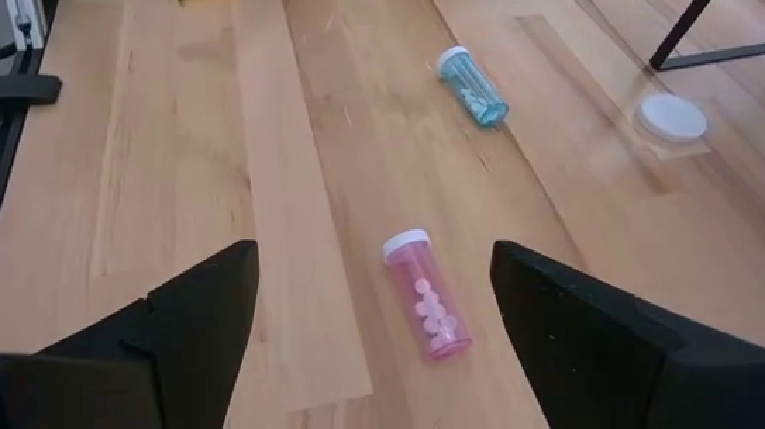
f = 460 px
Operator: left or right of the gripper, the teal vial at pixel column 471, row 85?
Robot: Right, that's it.
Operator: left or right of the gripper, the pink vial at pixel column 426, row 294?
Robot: Right, that's it.
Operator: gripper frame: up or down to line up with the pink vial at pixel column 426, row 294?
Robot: It's down.
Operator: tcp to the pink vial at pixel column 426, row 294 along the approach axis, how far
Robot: Something like 108 mm.
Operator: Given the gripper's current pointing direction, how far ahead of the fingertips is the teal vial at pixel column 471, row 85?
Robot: Approx. 239 mm.
